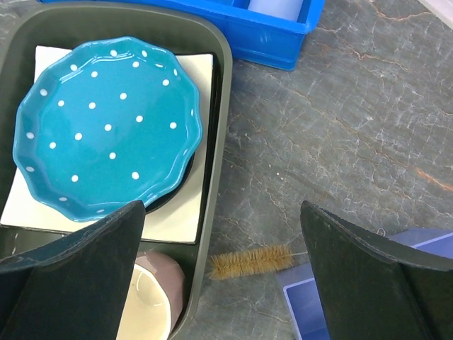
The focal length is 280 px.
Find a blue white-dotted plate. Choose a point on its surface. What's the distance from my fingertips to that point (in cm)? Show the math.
Where the fingertips would meet: pixel (221, 209), depth ≈ 14.9 cm
Blue white-dotted plate: pixel (109, 130), depth ≈ 29.1 cm
Forward = object depth - fingertip depth = 29.1 - 14.9 = 14.2 cm
Right of the fingertips ≈ -12.0 cm
Down from the fingertips ≈ -6.3 cm
Total distance = sqrt(forward^2 + right^2 + down^2) = sqrt(14.2^2 + (-12.0)^2 + (-6.3)^2) = 19.6 cm
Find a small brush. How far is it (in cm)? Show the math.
Location: (270, 258)
Opposite edges: (255, 248), (259, 273)
Span in pixels = sqrt((259 - 255)^2 + (273 - 248)^2) = 25 px
Real span ≈ 2.6 cm
Depth = focal length * real span / span in pixels = 280 * 2.6 / 25 = 29.1 cm
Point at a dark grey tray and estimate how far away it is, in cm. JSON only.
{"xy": [66, 25], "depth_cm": 32.5}
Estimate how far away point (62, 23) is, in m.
0.32
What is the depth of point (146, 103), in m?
0.29
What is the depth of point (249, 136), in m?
0.34
